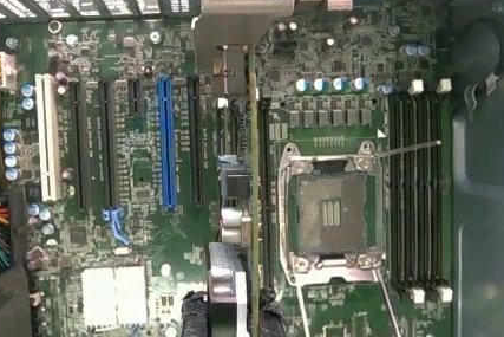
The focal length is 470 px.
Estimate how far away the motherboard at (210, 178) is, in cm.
33.7
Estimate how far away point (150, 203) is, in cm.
33.2
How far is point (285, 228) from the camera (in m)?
0.335
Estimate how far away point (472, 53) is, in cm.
30.7
